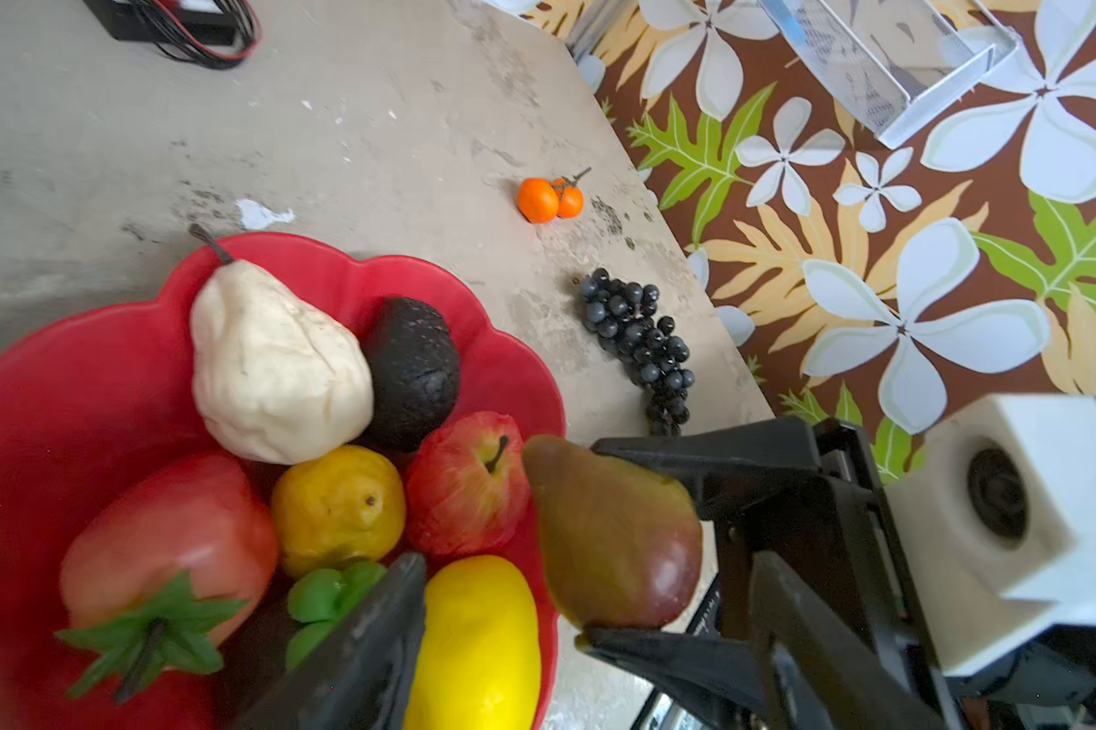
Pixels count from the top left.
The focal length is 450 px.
To group a napkin with the white pear at (266,362), which side of the photo, right or left, should it be placed on?
left
If you trim the photo inward from its left edge, which gets cut off first, the brown-green pear at (610,527) or the white pear at (266,362)?
the white pear
